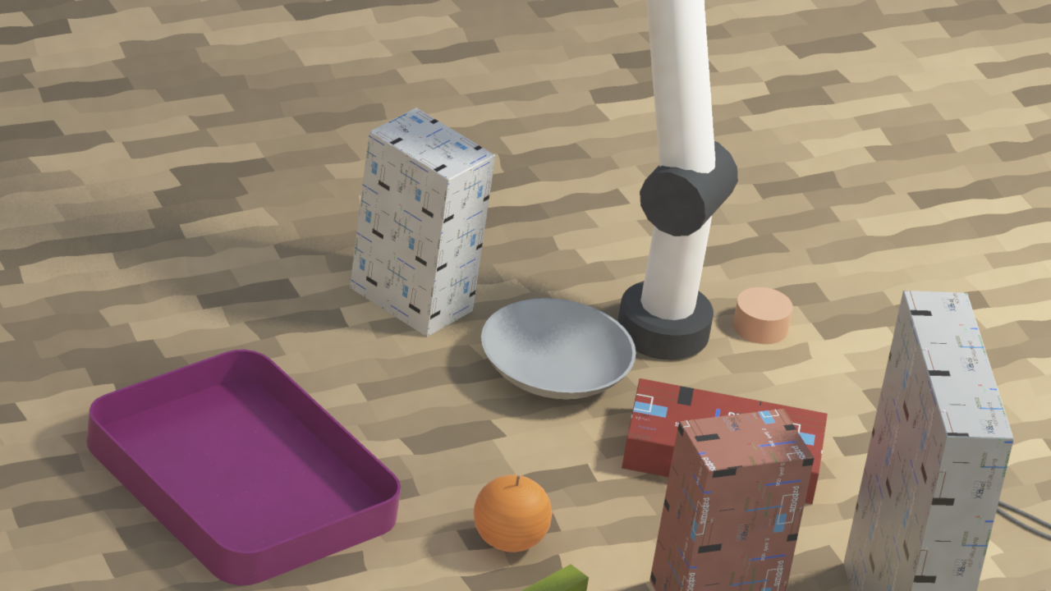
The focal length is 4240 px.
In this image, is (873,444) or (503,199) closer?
(873,444)

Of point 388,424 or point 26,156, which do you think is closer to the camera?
point 388,424

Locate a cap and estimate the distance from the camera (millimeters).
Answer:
[762,315], 3887 millimeters

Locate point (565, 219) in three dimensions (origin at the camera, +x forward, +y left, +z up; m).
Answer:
(4.021, -0.038, 0.072)

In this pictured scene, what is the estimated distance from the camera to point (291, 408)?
372.0 centimetres

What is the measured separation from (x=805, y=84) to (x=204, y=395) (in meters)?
0.836

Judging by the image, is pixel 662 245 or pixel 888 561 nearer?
pixel 888 561

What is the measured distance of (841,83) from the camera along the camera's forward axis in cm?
427.6

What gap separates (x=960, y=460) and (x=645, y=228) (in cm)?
74.4

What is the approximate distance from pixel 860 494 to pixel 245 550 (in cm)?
52.4

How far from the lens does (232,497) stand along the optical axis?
361.8 cm

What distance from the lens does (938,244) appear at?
4.065 metres

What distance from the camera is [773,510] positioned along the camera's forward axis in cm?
350.4

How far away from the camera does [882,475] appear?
352.9cm

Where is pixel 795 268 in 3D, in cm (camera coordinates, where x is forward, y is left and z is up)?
(400.2, -25.5, 2.5)

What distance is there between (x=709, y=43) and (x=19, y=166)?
751mm

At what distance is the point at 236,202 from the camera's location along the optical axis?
13.045 feet

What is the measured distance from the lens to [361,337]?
12.563 feet
